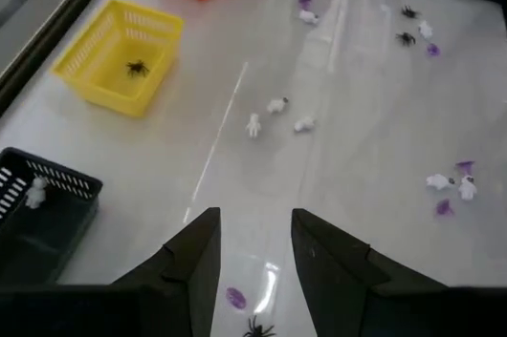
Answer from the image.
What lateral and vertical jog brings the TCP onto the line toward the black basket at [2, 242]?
left 0.251 m; down 0.130 m
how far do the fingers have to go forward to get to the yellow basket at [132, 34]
0.403 m
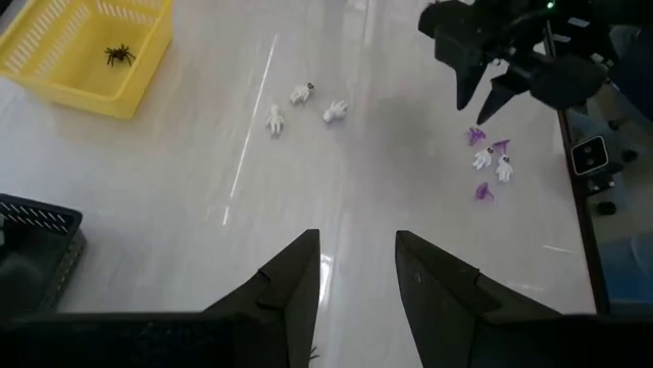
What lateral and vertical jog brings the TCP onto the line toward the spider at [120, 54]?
left 0.247 m; up 0.070 m
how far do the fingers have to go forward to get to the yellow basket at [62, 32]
0.285 m
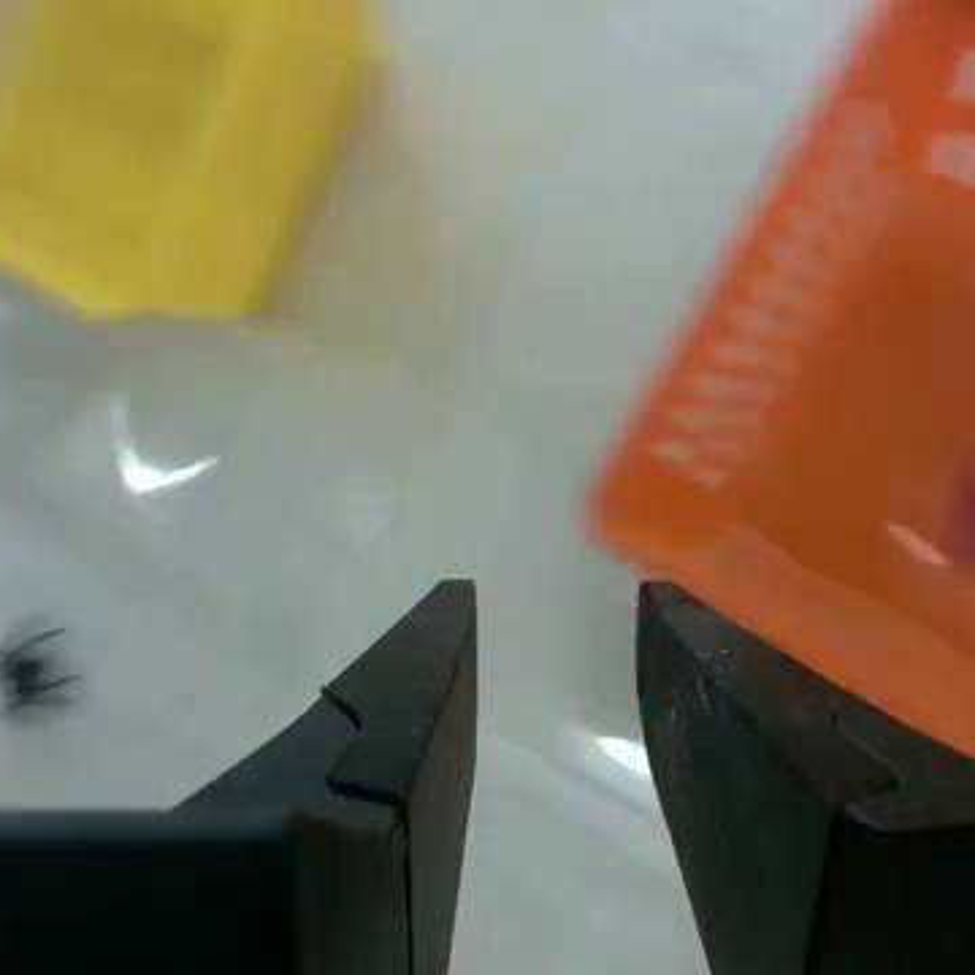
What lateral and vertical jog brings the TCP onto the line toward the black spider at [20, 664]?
left 0.152 m; down 0.087 m
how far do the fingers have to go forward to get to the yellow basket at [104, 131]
0.195 m
